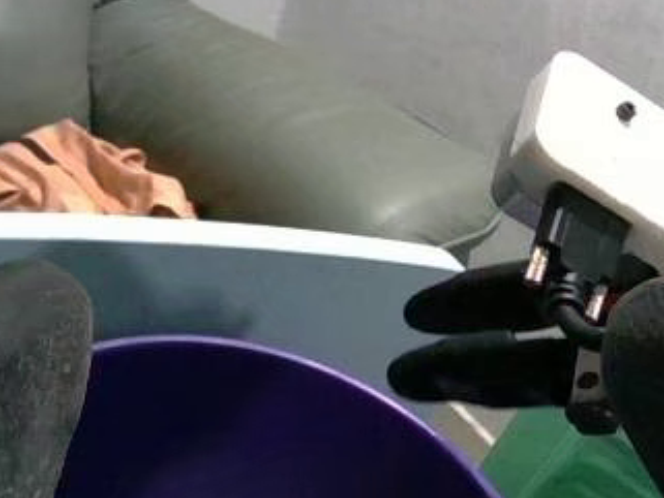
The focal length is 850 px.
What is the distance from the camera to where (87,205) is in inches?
32.55

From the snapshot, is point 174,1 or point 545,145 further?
point 174,1

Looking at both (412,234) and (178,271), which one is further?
(412,234)

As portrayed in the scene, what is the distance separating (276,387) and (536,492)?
0.458 meters

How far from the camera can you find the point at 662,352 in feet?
0.303

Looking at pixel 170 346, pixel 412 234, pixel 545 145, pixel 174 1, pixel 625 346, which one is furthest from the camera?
pixel 174 1

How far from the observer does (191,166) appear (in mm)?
888

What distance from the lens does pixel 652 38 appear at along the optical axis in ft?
3.423

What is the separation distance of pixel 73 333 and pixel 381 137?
0.790m

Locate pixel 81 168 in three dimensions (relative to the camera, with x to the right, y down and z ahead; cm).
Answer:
(-26.3, -8.5, 86.9)

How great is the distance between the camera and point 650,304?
97 millimetres

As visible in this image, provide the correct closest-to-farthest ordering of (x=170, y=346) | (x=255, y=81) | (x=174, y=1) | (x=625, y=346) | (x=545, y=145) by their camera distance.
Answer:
(x=625, y=346) → (x=545, y=145) → (x=170, y=346) → (x=255, y=81) → (x=174, y=1)

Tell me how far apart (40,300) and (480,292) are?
0.213m

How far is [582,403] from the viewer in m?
0.229

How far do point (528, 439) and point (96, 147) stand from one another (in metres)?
0.528

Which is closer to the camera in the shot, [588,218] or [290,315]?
[588,218]

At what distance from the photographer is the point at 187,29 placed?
100.5 centimetres

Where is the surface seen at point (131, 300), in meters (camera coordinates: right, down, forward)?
(-0.107, 0.027, 0.443)

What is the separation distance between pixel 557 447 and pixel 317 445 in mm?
406

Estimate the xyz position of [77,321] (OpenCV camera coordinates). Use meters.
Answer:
(-0.029, 0.008, 0.093)

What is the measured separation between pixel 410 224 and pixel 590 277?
590mm

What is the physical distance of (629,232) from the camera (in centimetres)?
21.3

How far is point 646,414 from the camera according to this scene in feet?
0.320
